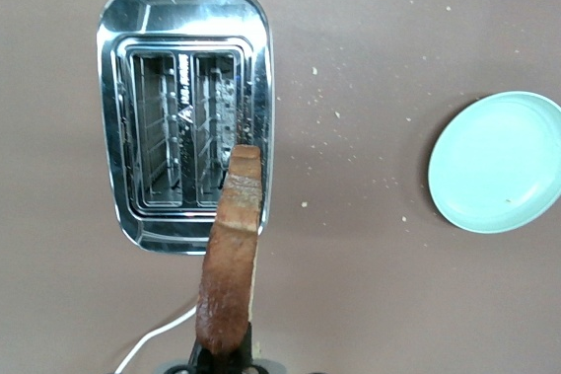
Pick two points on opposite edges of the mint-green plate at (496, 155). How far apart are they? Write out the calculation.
Actual size ≈ 19.8 cm
Opposite edges: (494, 95), (494, 232)
Apparent size = 232 - 95 = 137 px
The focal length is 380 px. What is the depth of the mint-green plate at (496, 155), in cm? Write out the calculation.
Distance = focal length × actual size / apparent size = 380 × 19.8 / 137 = 54.9 cm
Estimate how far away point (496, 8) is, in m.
0.477
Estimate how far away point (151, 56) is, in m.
0.331
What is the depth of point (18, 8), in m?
0.475
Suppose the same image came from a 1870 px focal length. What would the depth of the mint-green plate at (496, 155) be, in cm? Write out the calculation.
Distance = focal length × actual size / apparent size = 1870 × 19.8 / 137 = 270.3 cm
